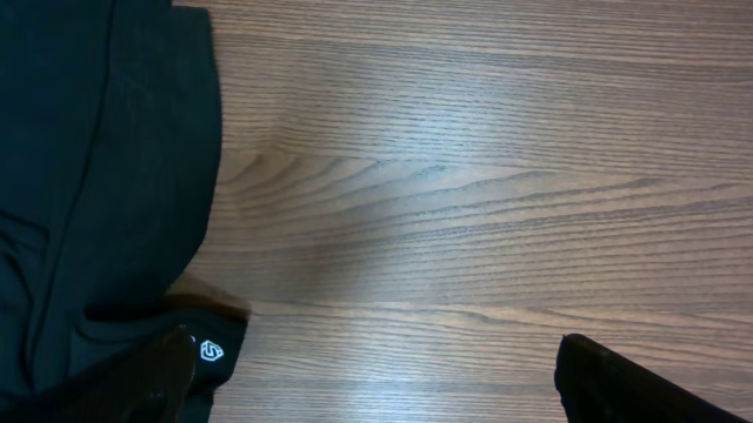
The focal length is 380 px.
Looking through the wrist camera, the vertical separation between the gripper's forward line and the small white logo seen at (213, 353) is 0.17 metres down.
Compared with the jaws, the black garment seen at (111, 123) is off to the left.
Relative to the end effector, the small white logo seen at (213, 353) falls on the left.
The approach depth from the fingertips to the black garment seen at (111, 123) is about 0.21 metres.
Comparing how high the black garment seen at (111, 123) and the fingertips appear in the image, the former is higher.
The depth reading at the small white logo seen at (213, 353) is 0.31 metres.
